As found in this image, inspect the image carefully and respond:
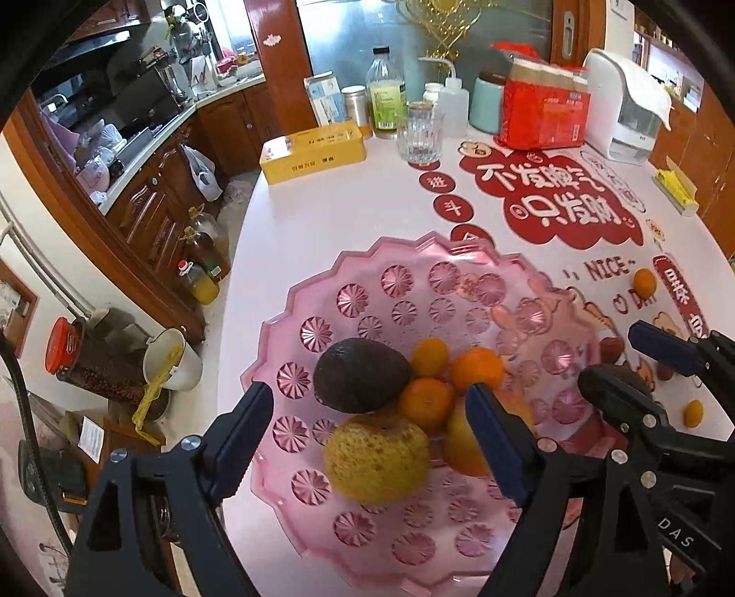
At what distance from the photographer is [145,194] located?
89.6 centimetres

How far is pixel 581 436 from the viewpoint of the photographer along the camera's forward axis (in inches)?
7.41

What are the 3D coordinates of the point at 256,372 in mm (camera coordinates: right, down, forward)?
(-81, 45, 195)

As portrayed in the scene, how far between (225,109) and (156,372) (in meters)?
1.66

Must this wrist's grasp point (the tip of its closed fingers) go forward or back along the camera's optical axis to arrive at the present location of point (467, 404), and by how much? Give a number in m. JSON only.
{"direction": "back", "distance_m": 0.021}

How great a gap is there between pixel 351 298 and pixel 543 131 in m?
0.52

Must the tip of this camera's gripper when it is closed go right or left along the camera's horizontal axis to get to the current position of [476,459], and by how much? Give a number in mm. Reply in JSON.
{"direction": "right", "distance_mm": 69}

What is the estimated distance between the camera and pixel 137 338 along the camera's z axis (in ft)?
3.10

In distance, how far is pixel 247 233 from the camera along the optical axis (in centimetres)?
38.2

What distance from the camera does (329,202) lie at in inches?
15.39

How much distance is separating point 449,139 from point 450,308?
16.39 inches

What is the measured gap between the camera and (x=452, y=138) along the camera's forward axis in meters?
0.47

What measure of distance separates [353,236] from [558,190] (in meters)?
0.36

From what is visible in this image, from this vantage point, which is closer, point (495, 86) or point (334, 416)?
point (334, 416)

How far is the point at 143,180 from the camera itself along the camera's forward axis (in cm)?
86.4

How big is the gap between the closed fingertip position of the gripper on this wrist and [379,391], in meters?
0.07

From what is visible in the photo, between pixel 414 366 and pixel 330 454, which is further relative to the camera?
pixel 414 366

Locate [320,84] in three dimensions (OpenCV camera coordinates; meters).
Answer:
(-0.090, -0.448, 0.420)

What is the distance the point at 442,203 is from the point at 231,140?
1912 millimetres

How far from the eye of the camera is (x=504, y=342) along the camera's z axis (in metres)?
0.23

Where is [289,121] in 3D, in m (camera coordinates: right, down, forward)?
(-0.164, -0.408, 0.493)

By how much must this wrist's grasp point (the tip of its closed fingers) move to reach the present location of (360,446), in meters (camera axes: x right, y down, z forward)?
(-0.003, 0.045, 0.024)

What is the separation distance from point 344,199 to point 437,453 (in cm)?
34.5

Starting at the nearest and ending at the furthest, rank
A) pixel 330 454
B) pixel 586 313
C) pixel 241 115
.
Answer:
pixel 330 454
pixel 586 313
pixel 241 115

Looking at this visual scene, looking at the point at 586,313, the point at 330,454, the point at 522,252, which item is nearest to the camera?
the point at 330,454

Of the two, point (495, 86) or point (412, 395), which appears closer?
point (412, 395)

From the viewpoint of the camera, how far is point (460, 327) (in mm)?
244
